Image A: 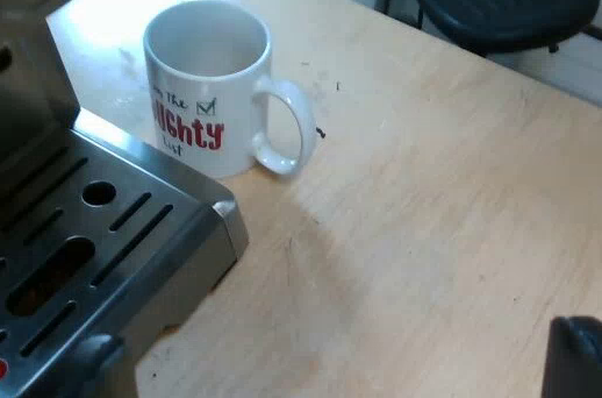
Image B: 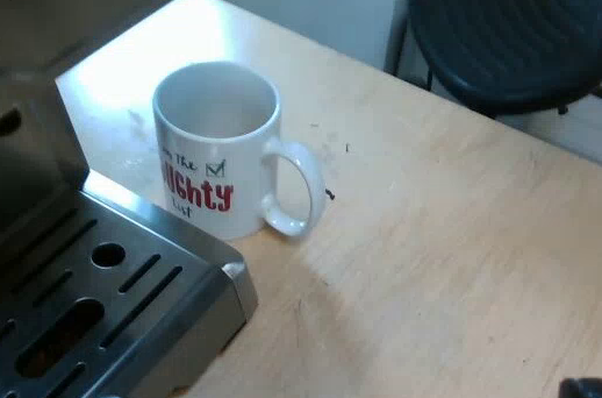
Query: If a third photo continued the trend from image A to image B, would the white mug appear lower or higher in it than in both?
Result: Lower.
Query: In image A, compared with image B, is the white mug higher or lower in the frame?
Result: Higher.
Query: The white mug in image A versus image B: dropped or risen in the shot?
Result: Risen.
